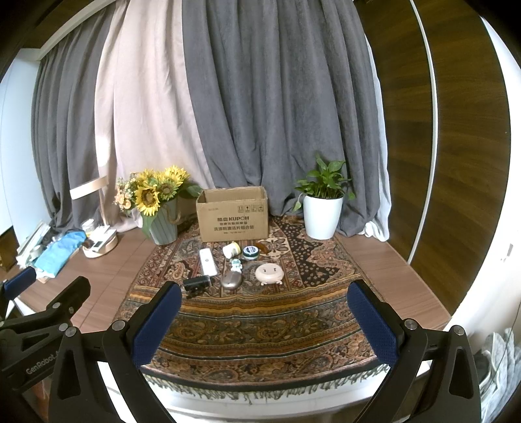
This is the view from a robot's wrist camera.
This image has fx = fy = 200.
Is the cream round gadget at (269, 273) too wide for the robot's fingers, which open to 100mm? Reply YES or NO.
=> NO
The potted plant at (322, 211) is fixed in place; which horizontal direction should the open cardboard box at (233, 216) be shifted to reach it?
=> Right
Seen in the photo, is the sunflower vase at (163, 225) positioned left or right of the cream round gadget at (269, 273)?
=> Left
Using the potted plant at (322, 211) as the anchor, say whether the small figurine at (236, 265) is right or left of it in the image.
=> Left
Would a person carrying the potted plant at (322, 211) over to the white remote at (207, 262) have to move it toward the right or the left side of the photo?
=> Left
